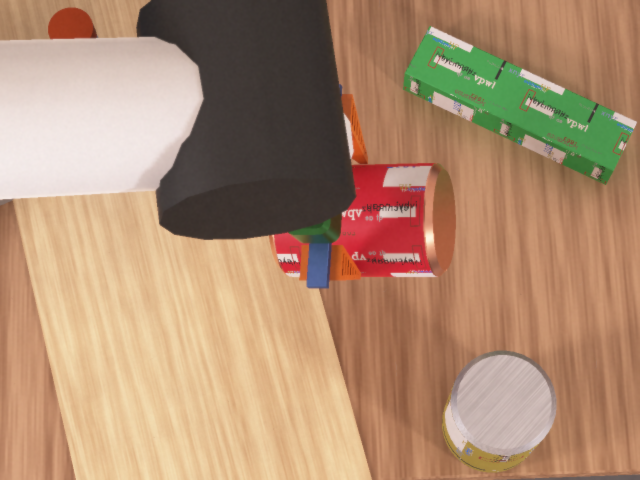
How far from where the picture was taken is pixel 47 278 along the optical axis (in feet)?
3.97

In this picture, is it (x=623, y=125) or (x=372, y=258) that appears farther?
(x=623, y=125)

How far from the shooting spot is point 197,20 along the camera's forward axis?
76.7cm

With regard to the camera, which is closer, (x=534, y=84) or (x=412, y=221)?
(x=412, y=221)

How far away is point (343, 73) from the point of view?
49.35 inches

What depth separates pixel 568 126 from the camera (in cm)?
119.8

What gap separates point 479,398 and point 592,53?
339 millimetres

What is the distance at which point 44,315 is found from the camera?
3.942 ft

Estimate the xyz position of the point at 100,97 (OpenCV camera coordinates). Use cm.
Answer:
(-10.6, -6.9, 74.1)

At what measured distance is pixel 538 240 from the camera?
121.4 centimetres

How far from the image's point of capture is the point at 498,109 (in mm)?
1203

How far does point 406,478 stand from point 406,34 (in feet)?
1.19

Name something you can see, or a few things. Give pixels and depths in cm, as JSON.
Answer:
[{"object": "box", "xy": [518, 105], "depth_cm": 120.3}]

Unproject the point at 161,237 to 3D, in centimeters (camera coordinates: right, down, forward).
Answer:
(-12.6, -0.2, 121.7)

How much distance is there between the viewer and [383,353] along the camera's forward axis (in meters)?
1.19

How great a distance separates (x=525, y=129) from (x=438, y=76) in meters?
0.08

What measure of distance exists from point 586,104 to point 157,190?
516 millimetres
